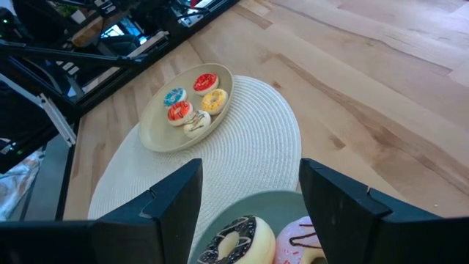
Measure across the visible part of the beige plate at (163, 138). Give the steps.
True size: about 19.3 cm
Edges: (148, 148), (227, 69)
Apparent size = sqrt((227 - 148)^2 + (148 - 69)^2) = 112 px
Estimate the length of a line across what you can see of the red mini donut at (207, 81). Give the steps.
True size: about 4.8 cm
Edges: (194, 89), (217, 76)
Apparent size = sqrt((217 - 194)^2 + (89 - 76)^2) = 26 px
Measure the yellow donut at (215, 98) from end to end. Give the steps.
True size: about 4.5 cm
Edges: (207, 112), (221, 89)
Apparent size = sqrt((221 - 207)^2 + (112 - 89)^2) = 27 px
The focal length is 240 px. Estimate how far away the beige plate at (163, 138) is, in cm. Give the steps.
Depth = focal length * true size / apparent size = 240 * 19.3 / 112 = 41.4 cm
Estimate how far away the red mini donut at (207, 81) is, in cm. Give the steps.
Depth = focal length * true size / apparent size = 240 * 4.8 / 26 = 44.3 cm
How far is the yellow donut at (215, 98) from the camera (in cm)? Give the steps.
Depth = focal length * true size / apparent size = 240 * 4.5 / 27 = 40.0 cm
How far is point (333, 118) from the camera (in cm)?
29.9
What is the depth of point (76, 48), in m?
1.492
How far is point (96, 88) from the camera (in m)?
0.688
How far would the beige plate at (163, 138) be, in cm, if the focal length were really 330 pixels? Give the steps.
Depth = focal length * true size / apparent size = 330 * 19.3 / 112 = 56.9 cm
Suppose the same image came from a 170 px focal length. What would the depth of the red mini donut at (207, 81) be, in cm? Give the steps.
Depth = focal length * true size / apparent size = 170 * 4.8 / 26 = 31.4 cm
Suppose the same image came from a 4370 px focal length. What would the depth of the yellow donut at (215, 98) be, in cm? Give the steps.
Depth = focal length * true size / apparent size = 4370 * 4.5 / 27 = 728.3 cm
